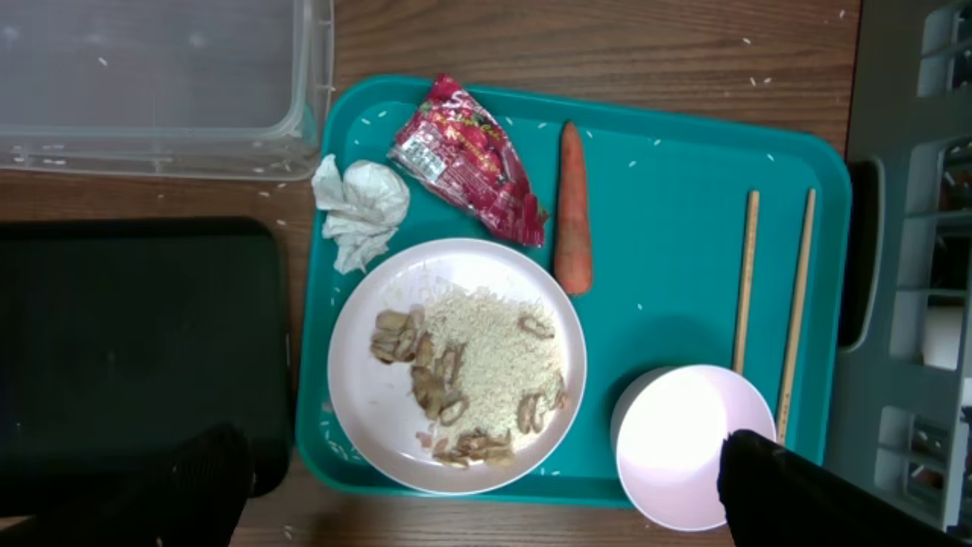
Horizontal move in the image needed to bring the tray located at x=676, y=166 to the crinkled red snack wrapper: left.
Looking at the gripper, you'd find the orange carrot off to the right in this shot.
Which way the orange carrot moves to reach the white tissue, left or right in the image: left.
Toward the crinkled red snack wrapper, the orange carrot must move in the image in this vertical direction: up.
